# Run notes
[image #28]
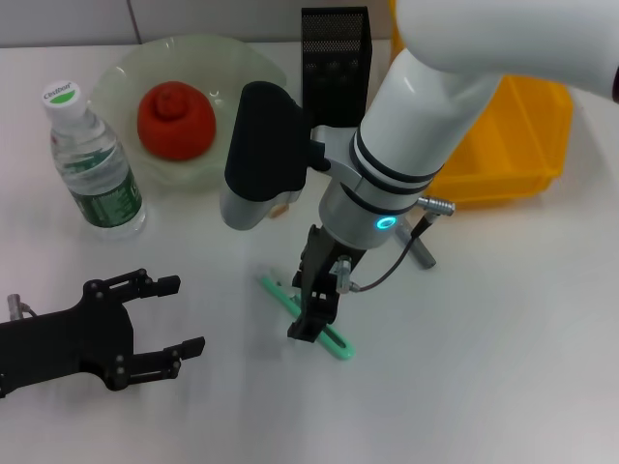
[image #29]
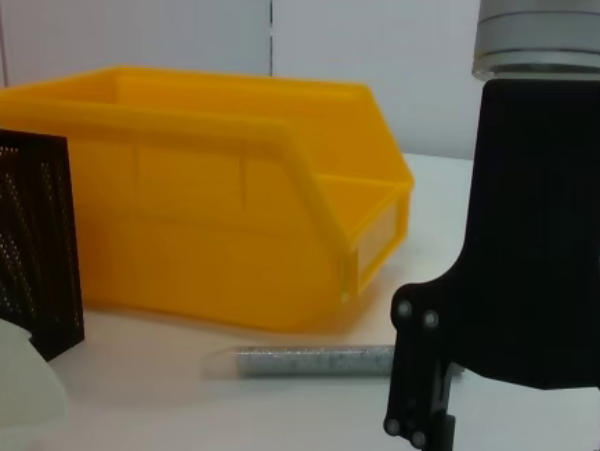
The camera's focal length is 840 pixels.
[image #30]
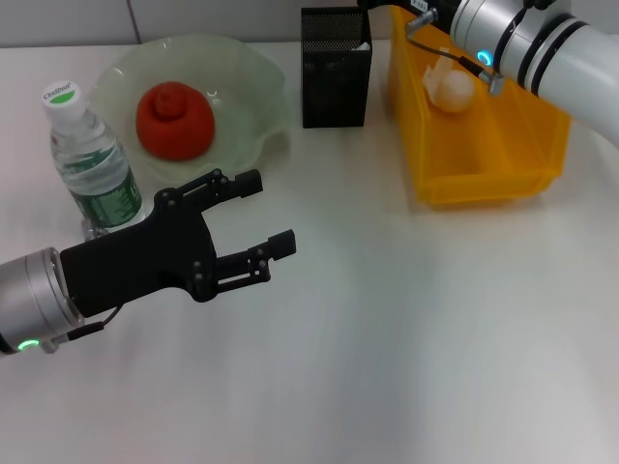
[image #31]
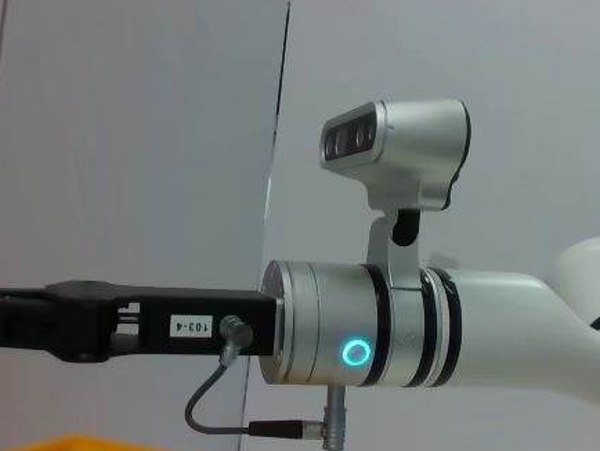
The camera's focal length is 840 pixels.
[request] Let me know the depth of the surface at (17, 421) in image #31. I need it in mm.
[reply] approx. 588 mm
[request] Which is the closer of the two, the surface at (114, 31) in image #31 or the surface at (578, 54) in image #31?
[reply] the surface at (114, 31) in image #31
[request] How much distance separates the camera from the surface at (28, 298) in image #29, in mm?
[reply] approx. 411 mm
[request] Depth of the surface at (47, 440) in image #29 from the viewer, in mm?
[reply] approx. 362 mm
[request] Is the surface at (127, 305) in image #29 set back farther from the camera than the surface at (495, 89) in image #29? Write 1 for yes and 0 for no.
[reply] 1
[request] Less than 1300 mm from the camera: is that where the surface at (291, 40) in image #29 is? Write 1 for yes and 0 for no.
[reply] 1
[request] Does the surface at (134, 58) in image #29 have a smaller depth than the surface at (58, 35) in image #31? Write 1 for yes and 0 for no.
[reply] 0
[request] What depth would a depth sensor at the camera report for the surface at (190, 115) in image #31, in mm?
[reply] approx. 762 mm
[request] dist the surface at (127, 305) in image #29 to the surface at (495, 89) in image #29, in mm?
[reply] approx. 306 mm
